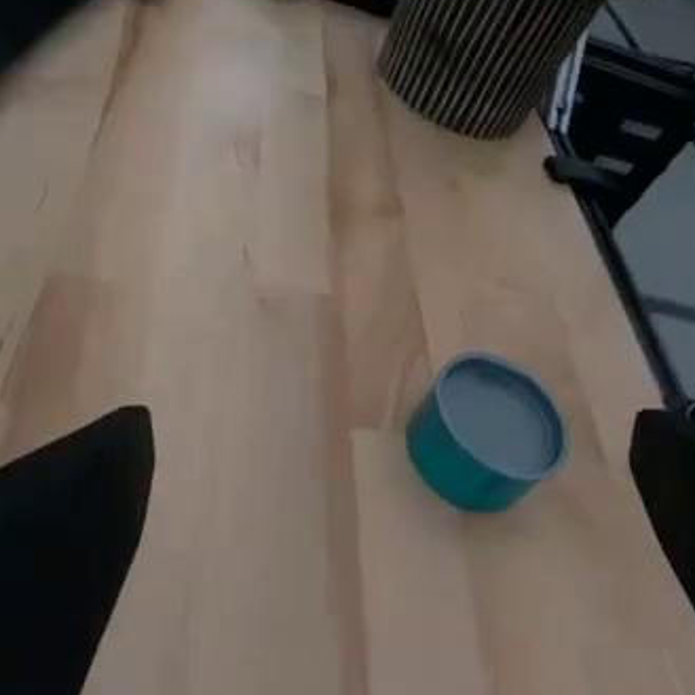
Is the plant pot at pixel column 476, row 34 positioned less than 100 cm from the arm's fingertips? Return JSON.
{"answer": true}
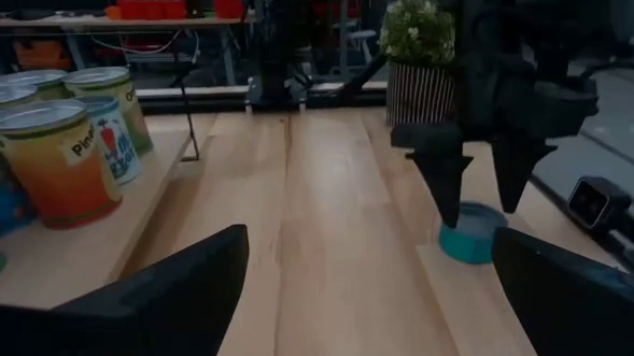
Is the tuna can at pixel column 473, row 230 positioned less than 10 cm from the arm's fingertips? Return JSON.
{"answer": false}
